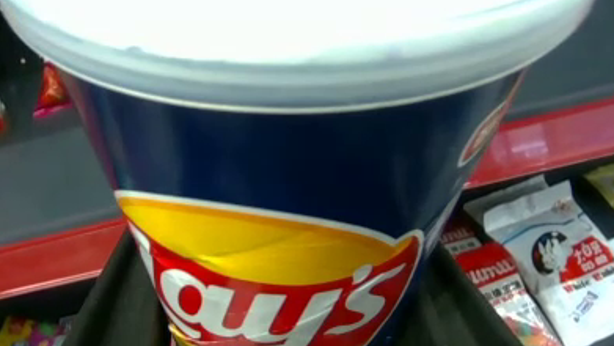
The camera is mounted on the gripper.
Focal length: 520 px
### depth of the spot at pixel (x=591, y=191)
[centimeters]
84.9

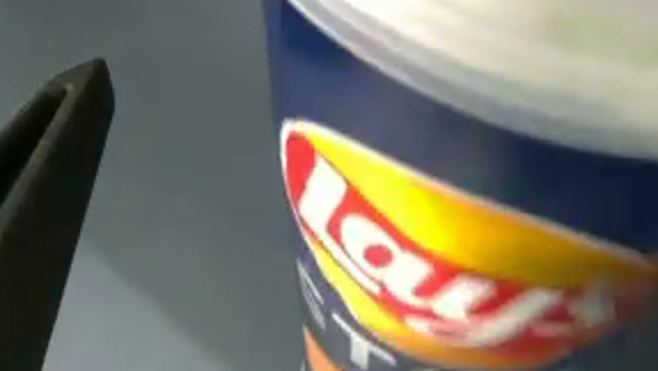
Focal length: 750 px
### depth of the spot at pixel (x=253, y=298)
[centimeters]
24.6

